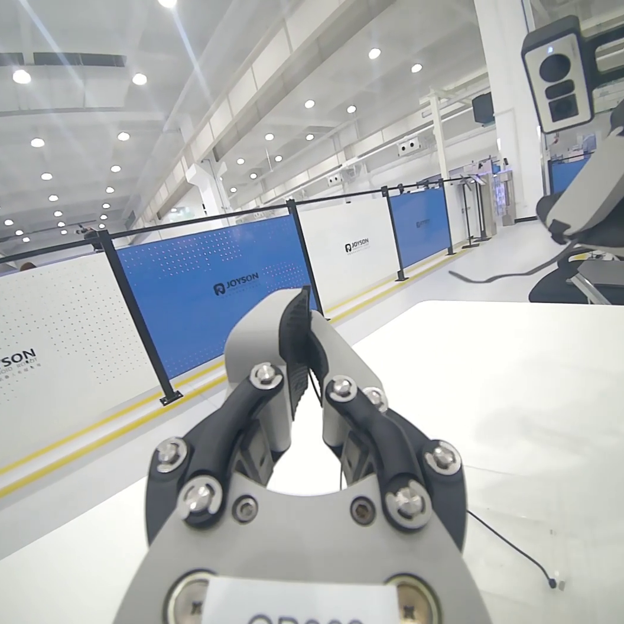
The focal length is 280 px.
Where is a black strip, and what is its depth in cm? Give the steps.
Pixel: (170, 395)
Endpoints: (98, 235), (173, 400)
Span in the image = √((173 - 98)² + (400 - 235)²) = 181 px
Actual span ≈ 113.5 cm
Depth = focal length · actual span / span in the image = 280 · 113.5 / 181 = 175.6 cm
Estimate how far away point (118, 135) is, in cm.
452.7
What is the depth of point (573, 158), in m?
3.389
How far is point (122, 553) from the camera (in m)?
0.264
